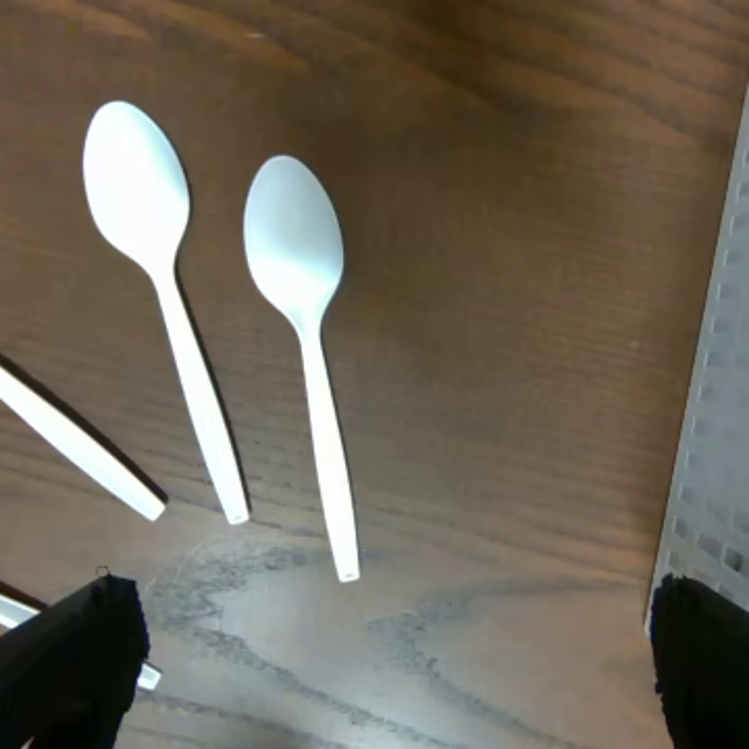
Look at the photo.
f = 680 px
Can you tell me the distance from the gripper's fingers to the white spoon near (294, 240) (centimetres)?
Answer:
19.5 cm.
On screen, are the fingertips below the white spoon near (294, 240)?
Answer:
Yes.
